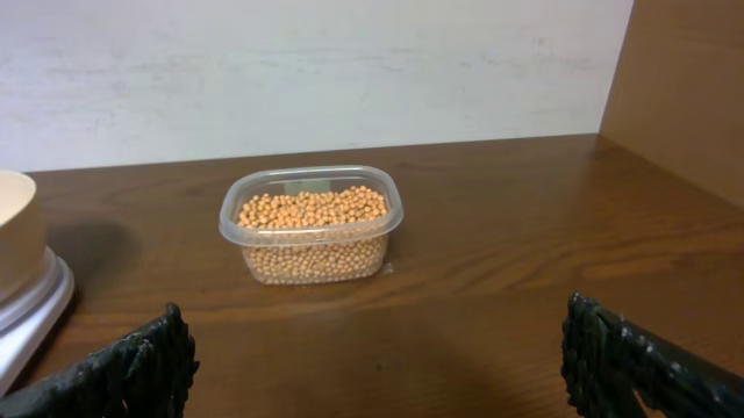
On which side, left or right, of the fingers is the scale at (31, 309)?
left
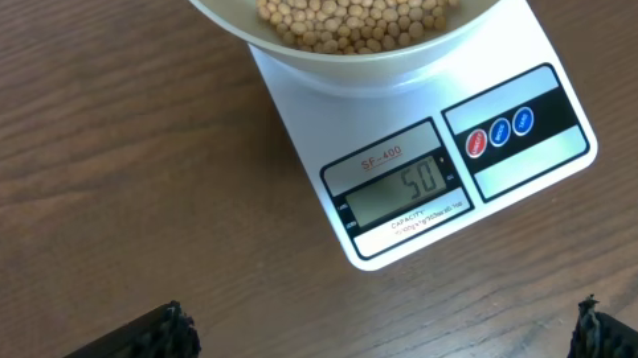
On which side, left or right, of the fingers is the scale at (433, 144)?
right
